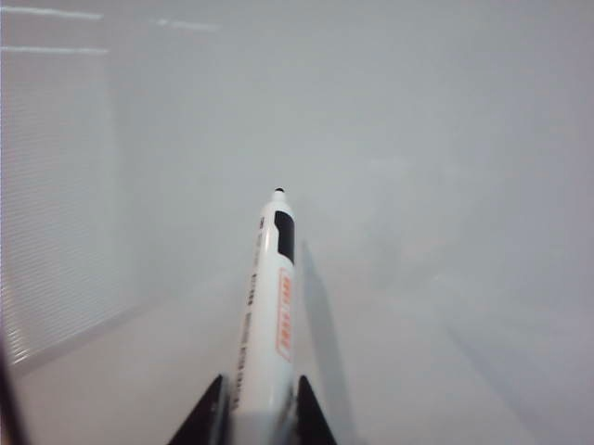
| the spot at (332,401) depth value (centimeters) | 26.1 |
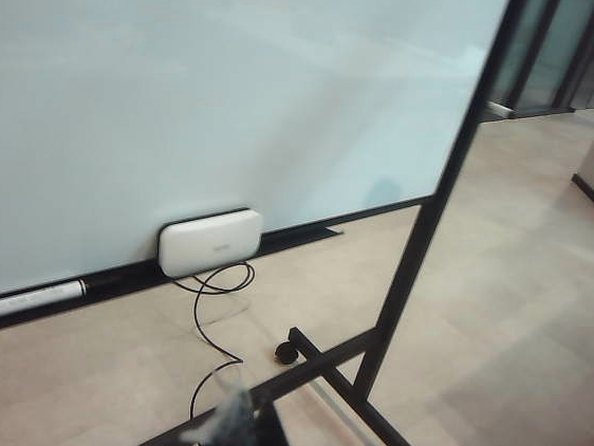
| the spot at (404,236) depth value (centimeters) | 218.7 |
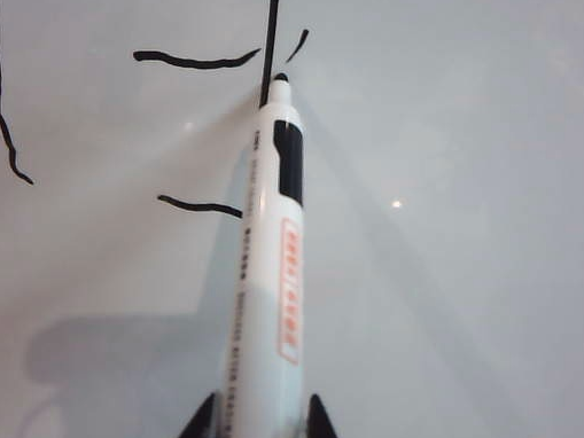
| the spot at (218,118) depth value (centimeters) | 17.6 |
